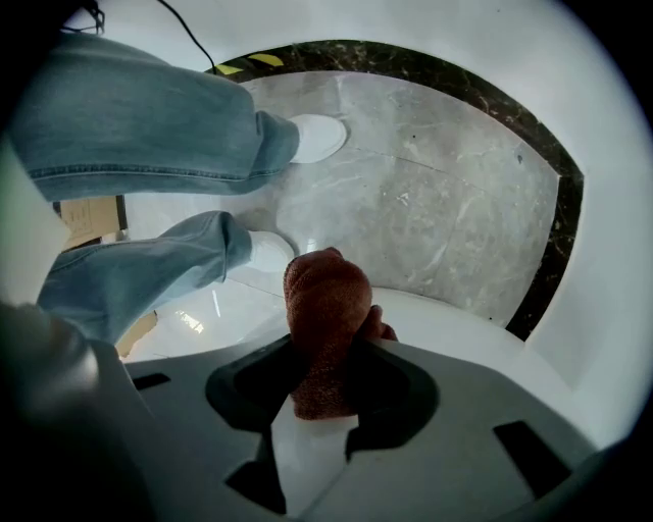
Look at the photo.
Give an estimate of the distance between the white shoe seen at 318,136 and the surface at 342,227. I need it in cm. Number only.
19.3
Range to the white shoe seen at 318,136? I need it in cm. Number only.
24.5
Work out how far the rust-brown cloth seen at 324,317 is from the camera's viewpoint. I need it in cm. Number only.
8.8
